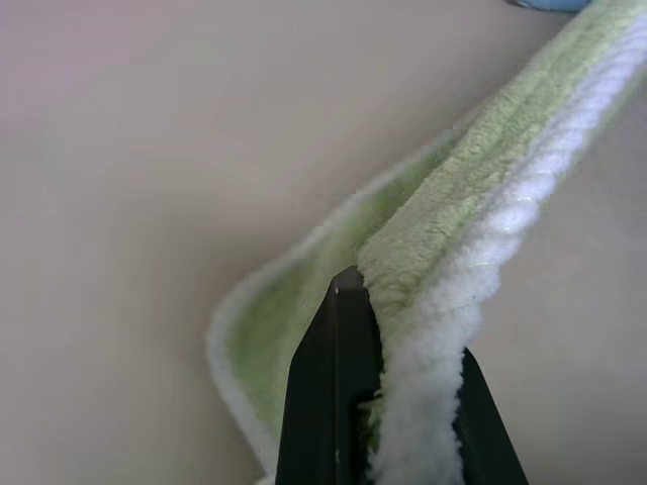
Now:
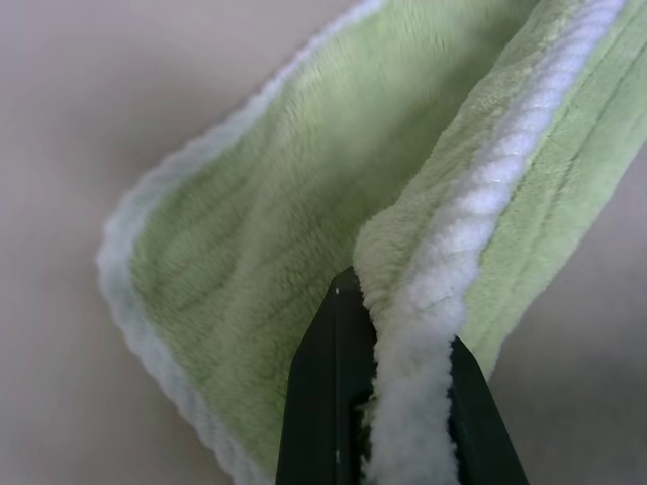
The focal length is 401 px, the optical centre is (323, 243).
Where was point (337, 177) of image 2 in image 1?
hidden
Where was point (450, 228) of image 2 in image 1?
moved
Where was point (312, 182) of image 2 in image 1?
hidden
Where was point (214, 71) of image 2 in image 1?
[284, 214]
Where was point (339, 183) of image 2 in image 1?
hidden
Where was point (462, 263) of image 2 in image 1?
moved
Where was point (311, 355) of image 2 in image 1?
on the gripper
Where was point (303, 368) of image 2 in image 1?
on the gripper
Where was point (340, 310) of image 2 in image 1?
on the gripper
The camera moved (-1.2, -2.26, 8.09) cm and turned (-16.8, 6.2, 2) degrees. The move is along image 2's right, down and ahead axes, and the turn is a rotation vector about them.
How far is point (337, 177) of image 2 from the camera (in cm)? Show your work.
Same point in image 1: hidden, so can't triangulate
Depth by eye ≈ 12.1 cm
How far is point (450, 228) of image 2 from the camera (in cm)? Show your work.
Same point in image 1: it moved, so can't triangulate
Depth by eye ≈ 6.4 cm
